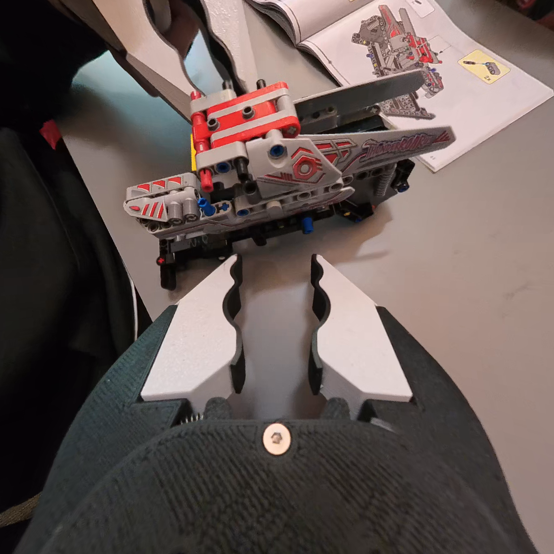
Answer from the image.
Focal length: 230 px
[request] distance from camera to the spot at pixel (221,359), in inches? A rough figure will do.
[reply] 3 inches.
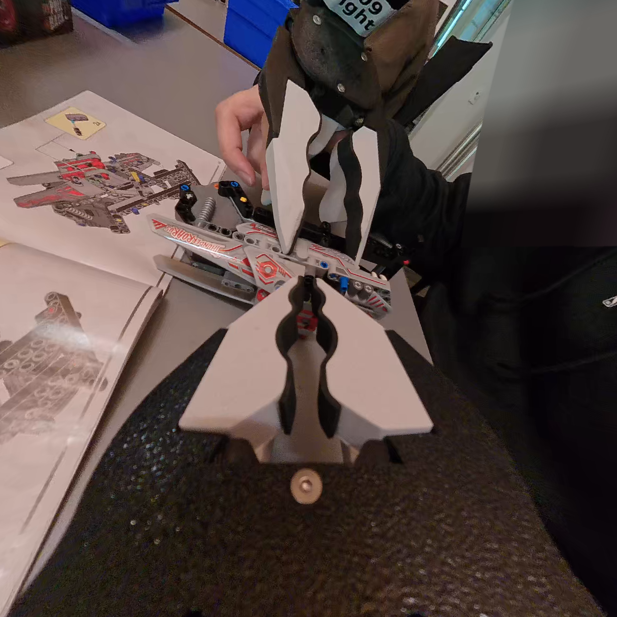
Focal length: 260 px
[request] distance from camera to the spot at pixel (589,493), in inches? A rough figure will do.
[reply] 7 inches.
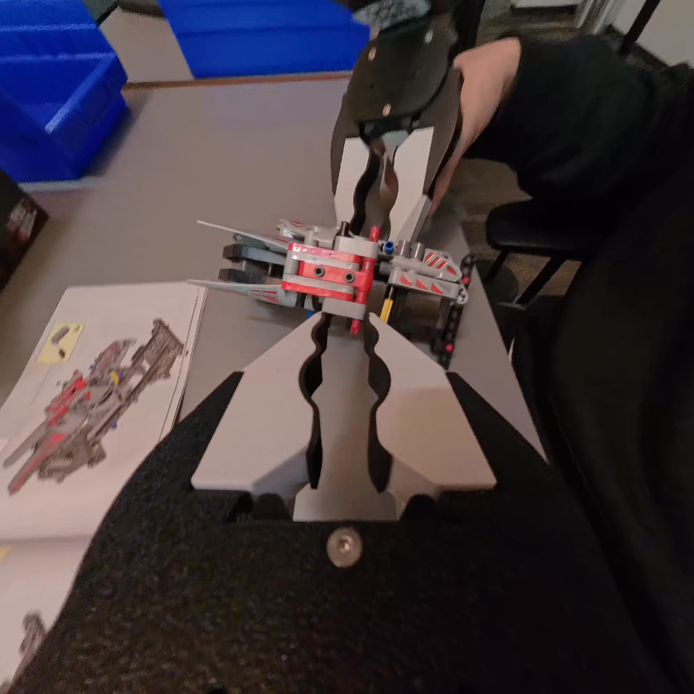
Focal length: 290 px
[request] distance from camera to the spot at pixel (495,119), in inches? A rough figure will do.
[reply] 9 inches.
